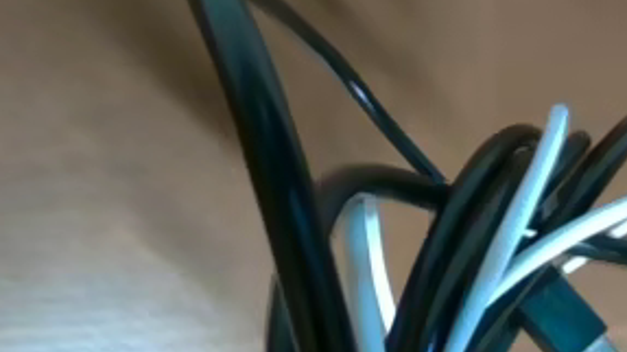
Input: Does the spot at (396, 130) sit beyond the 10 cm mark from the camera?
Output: yes
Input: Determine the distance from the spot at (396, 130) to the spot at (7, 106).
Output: Around 13.7 cm, point to point.
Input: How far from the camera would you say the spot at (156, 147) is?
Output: Around 25.1 cm.
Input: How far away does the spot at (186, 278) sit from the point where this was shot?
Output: I'd say 25.5 cm.
